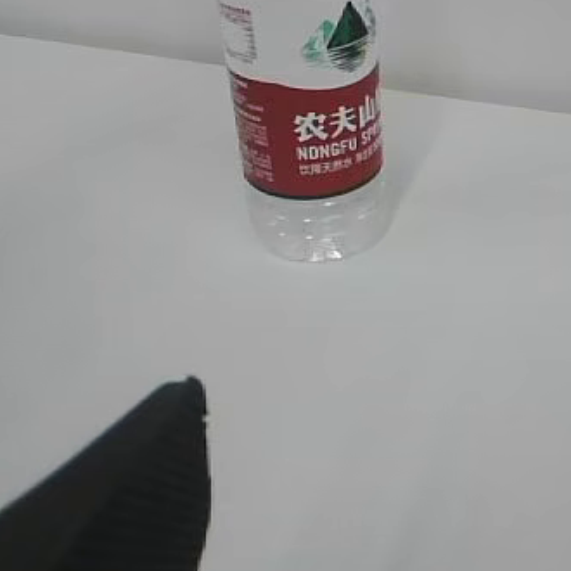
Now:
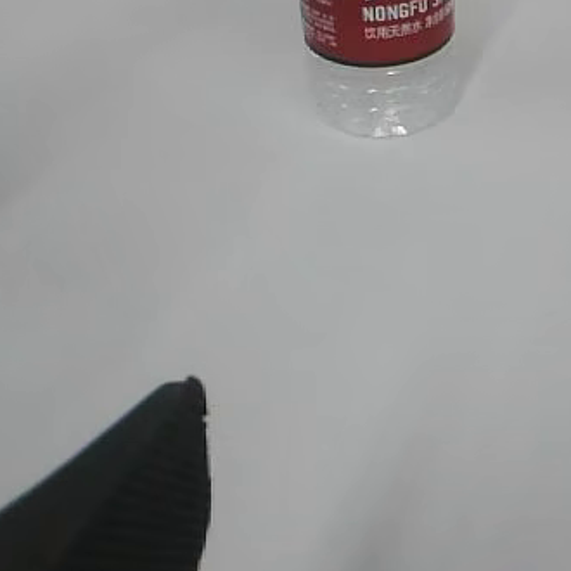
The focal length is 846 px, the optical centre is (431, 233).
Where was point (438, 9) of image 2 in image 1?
[367, 146]
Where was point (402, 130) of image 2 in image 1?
[337, 255]
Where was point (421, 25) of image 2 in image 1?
[351, 161]
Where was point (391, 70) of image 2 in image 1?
[326, 201]
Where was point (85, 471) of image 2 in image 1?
on the gripper
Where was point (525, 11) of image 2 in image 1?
[449, 137]
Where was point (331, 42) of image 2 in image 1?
[268, 178]
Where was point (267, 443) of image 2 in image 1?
[210, 569]
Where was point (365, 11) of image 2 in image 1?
[300, 150]
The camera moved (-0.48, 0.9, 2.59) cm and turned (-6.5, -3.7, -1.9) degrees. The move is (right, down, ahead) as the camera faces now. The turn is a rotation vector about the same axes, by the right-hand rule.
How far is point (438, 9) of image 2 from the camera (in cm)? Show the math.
Match in image 1: (367, 146)
Lens distortion: small
Without the rotation = (367, 146) rotated by (6.5, 3.7, 1.9) degrees = (426, 47)
Parallax in y = 47 - 9 = 38 px
Pixels from centre = 47 - 233 = -186 px
Depth = (focal length × move down - pixels from centre × move ahead) / parallax = (846 × 0.9 - (-186) × 2.59) / 38 = (761.4 - (-481.74)) / 38 = 1243.14 / 38 = 32.7 cm
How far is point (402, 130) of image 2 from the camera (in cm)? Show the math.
Match in image 1: (337, 255)
Lens distortion: small
Without the rotation = (337, 255) rotated by (6.5, 3.7, 1.9) degrees = (393, 157)
Parallax in y = 157 - 130 = 27 px
Pixels from centre = 157 - 233 = -76 px
Depth = (focal length × move down - pixels from centre × move ahead) / parallax = (846 × 0.9 - (-76) × 2.59) / 27 = (761.4 - (-196.84)) / 27 = 958.24 / 27 = 35.5 cm
